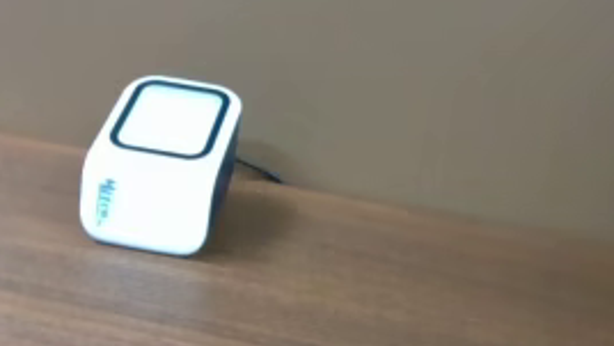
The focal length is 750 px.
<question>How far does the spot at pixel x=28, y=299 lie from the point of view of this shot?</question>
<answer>About 17.5 inches</answer>
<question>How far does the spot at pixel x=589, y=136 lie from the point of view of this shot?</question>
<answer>About 23.4 inches</answer>
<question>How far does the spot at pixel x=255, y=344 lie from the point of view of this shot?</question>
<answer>About 17.0 inches</answer>
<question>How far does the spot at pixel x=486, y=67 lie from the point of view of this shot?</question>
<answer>About 23.2 inches</answer>
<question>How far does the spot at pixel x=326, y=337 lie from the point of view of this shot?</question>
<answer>About 17.5 inches</answer>
